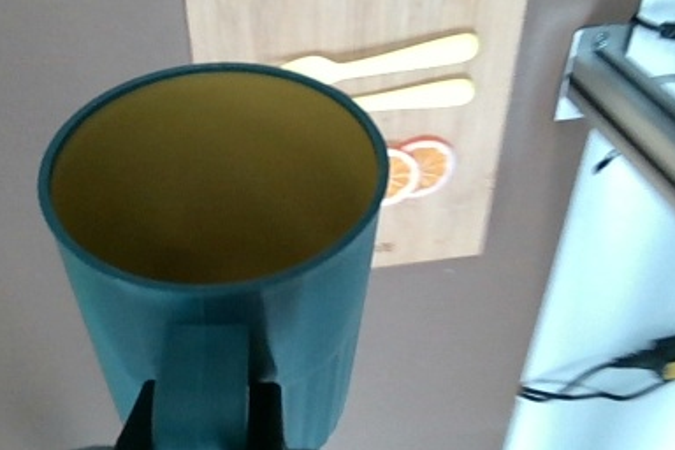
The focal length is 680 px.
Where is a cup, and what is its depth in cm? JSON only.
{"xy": [213, 192], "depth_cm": 19.7}
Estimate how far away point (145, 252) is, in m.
0.201
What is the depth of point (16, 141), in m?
0.521
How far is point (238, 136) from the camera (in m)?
0.189
